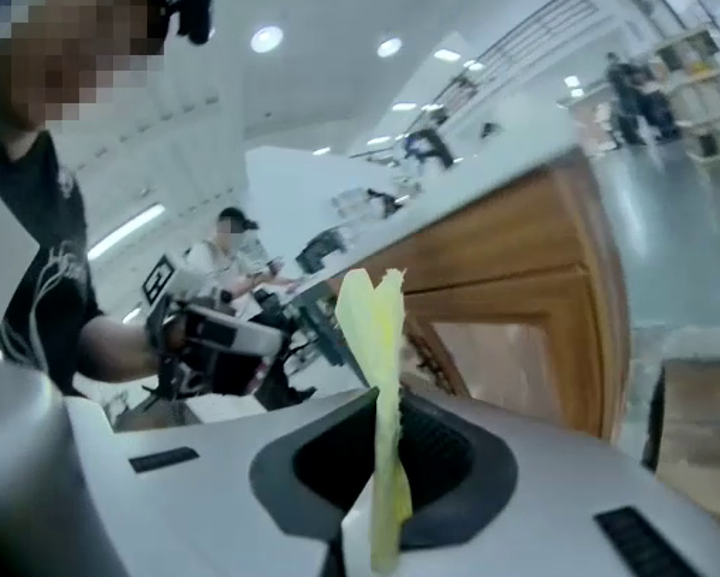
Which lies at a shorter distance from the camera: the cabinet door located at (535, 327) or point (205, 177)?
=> cabinet door located at (535, 327)
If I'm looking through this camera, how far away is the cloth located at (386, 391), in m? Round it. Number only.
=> 0.09
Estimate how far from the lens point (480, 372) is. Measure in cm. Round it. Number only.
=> 26
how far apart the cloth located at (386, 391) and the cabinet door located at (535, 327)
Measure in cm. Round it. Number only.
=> 16
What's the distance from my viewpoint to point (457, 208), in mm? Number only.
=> 157
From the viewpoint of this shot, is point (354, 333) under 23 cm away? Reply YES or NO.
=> YES
